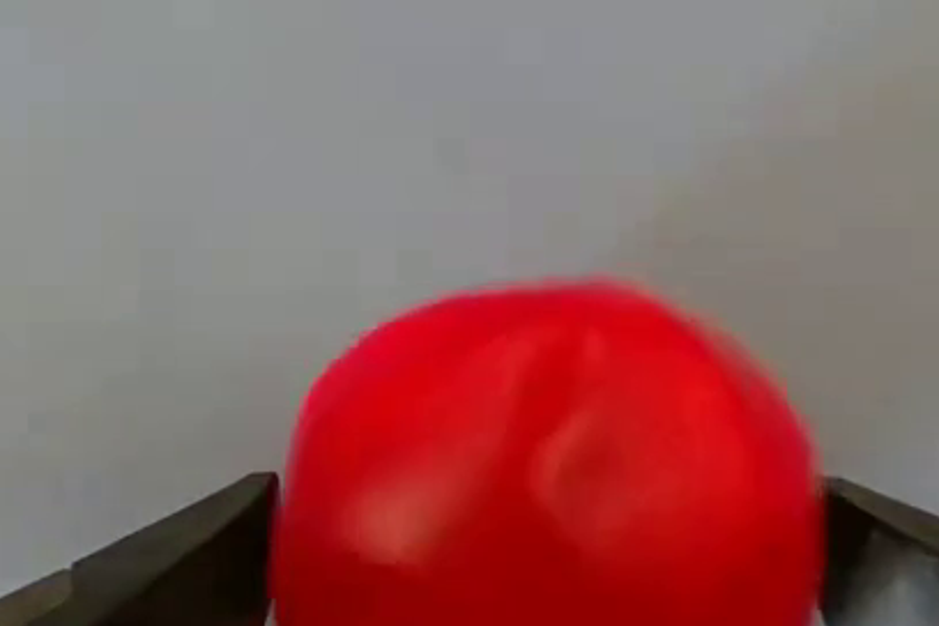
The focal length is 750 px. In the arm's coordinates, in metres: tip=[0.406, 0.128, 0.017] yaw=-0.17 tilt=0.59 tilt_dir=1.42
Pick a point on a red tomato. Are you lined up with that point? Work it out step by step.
Red tomato: at (551, 532)
Spot straight below the gripper: (544, 505)
Offset right in the picture ≈ -0.001 m
Offset up in the picture ≈ -0.005 m
Picture right, in the arm's axes = (cos(yaw), sin(yaw)) = (cos(-0.17), sin(-0.17)) = (0.986, -0.169)
Picture up, in the arm's axes = (-sin(yaw), cos(yaw)) = (0.169, 0.986)
Move = offset right × picture right + offset up × picture up = -0.001 × (0.986, -0.169) + (-0.005) × (0.169, 0.986) = (-0.002, -0.005) m
Goal = tip + move = (0.406, 0.128) + (-0.002, -0.005) = (0.404, 0.123) m
Length of the move = √((-0.002)² + (-0.005)²) = 0.005 m
Lined up (within 0.02 m)? 0.005 < 0.02, so yes
